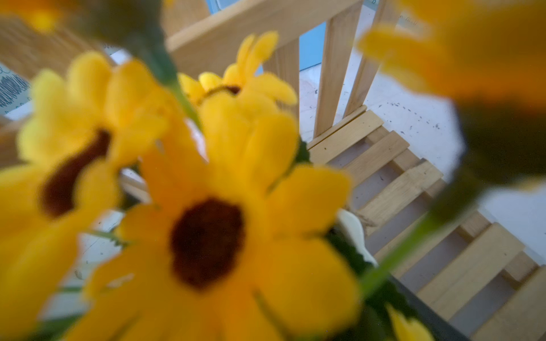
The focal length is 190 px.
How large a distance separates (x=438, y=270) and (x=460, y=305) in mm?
20

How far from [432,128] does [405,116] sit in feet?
0.09

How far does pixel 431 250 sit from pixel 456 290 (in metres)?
0.03

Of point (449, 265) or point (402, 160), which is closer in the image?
point (449, 265)

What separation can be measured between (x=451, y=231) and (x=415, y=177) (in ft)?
0.14

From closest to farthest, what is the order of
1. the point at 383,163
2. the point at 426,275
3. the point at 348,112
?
the point at 426,275 → the point at 383,163 → the point at 348,112

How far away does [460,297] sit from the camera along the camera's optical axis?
0.412 feet

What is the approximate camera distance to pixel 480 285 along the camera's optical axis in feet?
0.41

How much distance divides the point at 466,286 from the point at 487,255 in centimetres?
2.6

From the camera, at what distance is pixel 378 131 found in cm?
19.6

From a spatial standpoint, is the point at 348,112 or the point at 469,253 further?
the point at 348,112

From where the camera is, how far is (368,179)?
16.9 centimetres

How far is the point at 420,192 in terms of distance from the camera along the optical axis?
0.513ft

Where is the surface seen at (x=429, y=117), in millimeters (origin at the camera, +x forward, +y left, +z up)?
(200, -167, 49)

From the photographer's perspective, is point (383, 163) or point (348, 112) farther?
point (348, 112)

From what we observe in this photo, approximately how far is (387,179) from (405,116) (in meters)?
0.08

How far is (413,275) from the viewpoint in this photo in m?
0.13

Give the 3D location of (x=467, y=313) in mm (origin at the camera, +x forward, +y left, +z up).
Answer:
(123, -128, -89)

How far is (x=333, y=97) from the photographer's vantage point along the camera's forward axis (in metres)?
0.18

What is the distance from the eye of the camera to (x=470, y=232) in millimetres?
139

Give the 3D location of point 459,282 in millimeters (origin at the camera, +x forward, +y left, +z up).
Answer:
(130, -130, -74)

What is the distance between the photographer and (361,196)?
0.539 ft

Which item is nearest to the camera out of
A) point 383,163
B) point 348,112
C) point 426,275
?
point 426,275
